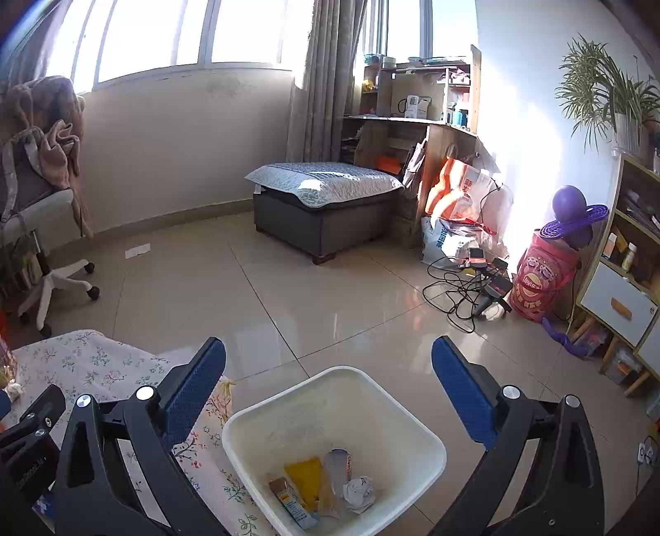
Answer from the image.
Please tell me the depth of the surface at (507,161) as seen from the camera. 97.1 centimetres
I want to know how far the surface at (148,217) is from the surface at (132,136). 57.0 centimetres
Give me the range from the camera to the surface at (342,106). 146.0 centimetres
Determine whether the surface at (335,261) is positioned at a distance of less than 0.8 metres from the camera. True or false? false
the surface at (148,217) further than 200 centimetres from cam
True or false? false
